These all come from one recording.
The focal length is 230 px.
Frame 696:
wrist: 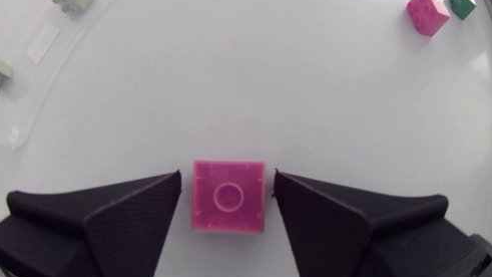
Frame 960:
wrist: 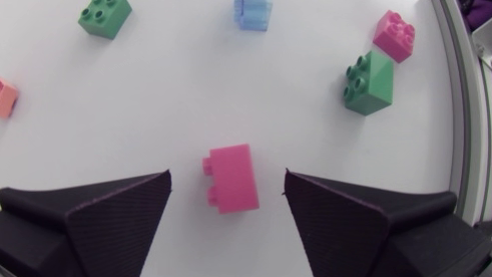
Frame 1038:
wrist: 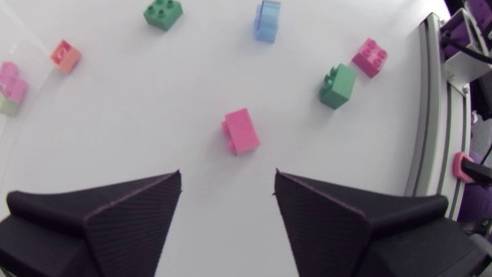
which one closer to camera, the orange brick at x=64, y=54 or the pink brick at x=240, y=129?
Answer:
The pink brick is closest.
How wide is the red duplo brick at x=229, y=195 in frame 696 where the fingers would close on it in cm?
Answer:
3.2 centimetres or so.
